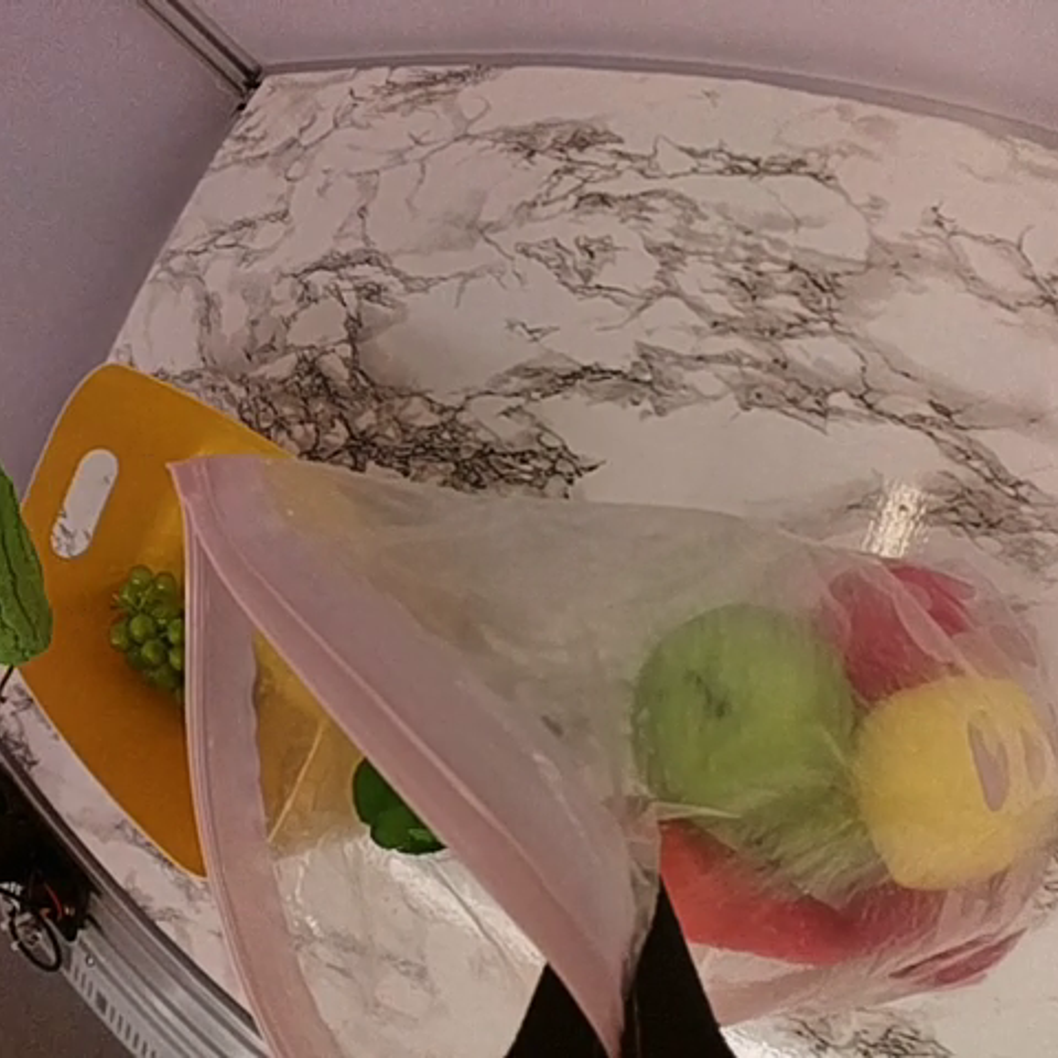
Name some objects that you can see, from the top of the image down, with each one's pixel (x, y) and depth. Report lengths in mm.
1. green grape bunch: [148, 629], 443 mm
2. orange plastic tray: [131, 735], 392 mm

